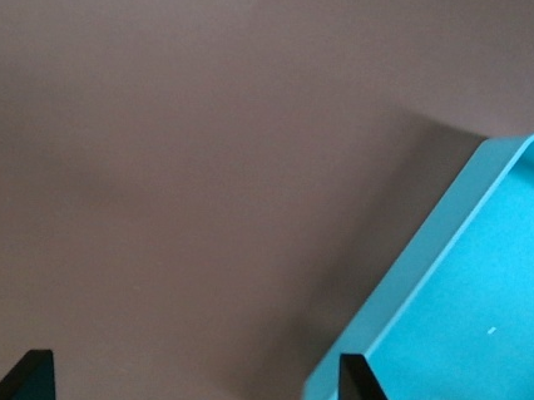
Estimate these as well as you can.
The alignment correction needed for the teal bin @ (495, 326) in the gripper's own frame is 26 cm right and 10 cm down.
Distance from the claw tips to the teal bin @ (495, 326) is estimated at 39 cm.
